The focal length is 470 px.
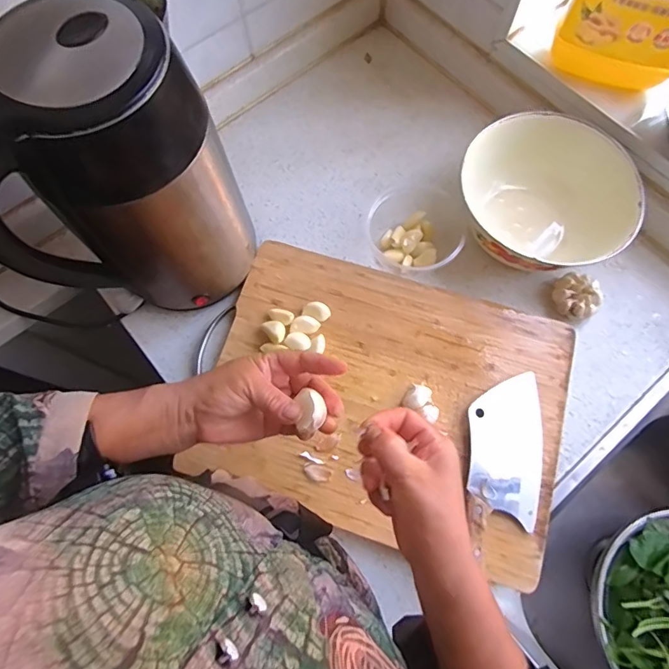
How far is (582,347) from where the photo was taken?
0.562 metres

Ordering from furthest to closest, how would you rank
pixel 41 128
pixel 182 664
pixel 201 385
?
pixel 201 385 > pixel 41 128 > pixel 182 664

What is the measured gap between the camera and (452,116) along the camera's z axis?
671 millimetres

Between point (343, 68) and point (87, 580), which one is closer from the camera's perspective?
point (87, 580)

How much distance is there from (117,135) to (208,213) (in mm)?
102

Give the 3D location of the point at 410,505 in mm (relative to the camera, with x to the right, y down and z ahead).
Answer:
(52, 118, 324)

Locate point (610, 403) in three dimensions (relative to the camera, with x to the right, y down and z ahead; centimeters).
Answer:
(31.9, 8.0, 54.2)

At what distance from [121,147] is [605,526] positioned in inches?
30.51

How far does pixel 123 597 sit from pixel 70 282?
1.074ft

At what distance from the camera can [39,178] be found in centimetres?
34.1

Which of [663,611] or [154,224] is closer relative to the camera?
[154,224]

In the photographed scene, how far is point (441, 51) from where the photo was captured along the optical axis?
68.8 cm

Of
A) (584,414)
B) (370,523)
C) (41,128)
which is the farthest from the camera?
(584,414)

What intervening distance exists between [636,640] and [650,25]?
706mm

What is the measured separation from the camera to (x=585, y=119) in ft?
1.918

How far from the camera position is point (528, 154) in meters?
0.582

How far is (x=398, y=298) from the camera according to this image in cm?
56.1

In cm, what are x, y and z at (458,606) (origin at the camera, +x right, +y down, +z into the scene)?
(8.1, 17.8, 30.8)

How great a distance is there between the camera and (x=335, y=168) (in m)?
0.641

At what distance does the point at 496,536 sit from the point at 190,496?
348 millimetres

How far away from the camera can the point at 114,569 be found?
0.216 metres

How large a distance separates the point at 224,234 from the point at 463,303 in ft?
0.938

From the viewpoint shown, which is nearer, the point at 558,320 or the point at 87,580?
the point at 87,580
